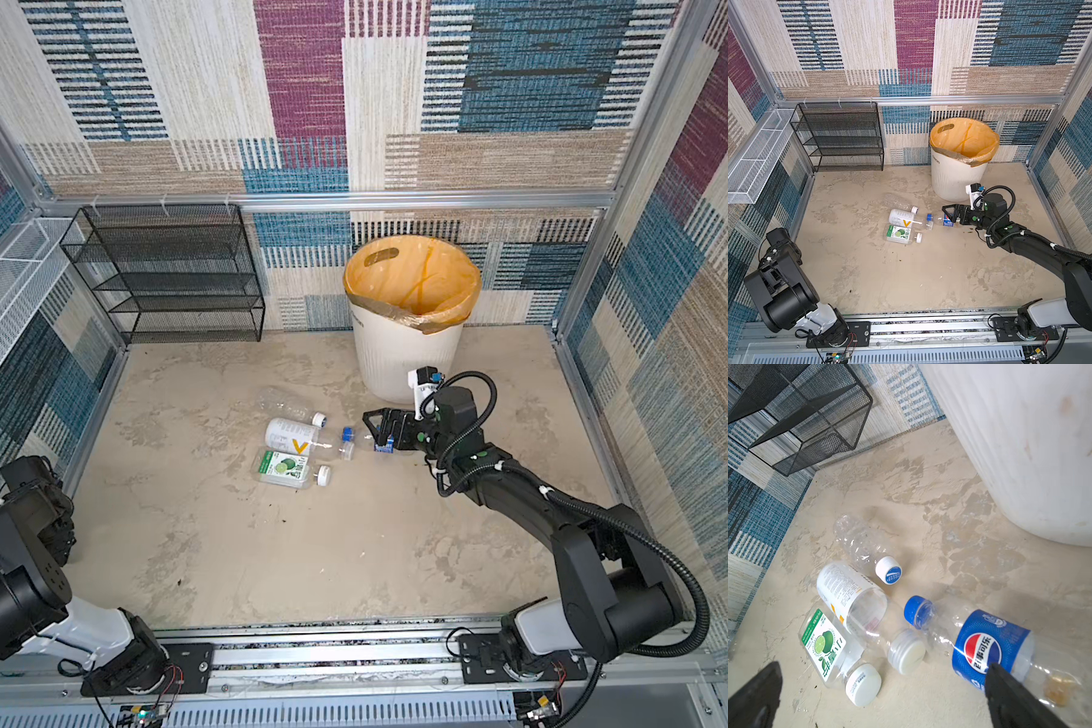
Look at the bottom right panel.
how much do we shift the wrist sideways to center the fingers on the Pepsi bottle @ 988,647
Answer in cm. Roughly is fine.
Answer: right 8
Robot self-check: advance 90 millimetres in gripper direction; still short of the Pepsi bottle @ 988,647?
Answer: no
